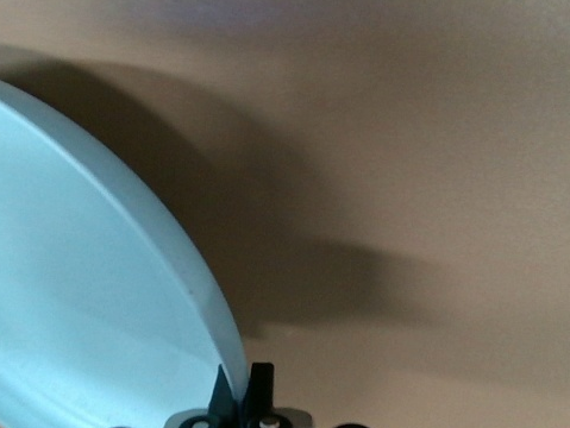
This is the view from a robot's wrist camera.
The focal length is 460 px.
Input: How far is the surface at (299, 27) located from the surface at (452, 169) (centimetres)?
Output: 6.0 cm
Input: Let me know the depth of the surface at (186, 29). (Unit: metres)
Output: 0.135 m
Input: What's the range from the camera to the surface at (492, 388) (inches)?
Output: 6.8 in
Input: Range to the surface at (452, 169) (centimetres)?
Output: 13.6 cm
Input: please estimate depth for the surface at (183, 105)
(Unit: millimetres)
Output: 148 mm
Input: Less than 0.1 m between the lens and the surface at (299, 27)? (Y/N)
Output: N
